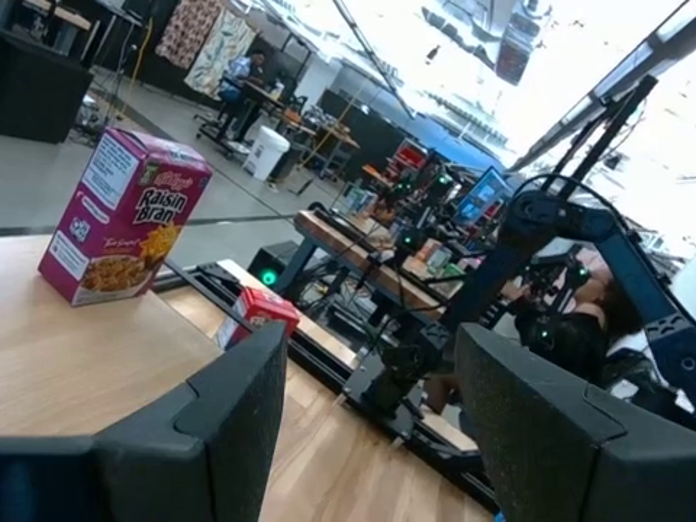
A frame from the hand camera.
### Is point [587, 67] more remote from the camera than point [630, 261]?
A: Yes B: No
A: Yes

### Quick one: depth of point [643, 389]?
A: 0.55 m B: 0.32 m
A: 0.55 m

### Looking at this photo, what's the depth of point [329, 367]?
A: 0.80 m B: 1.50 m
A: 0.80 m

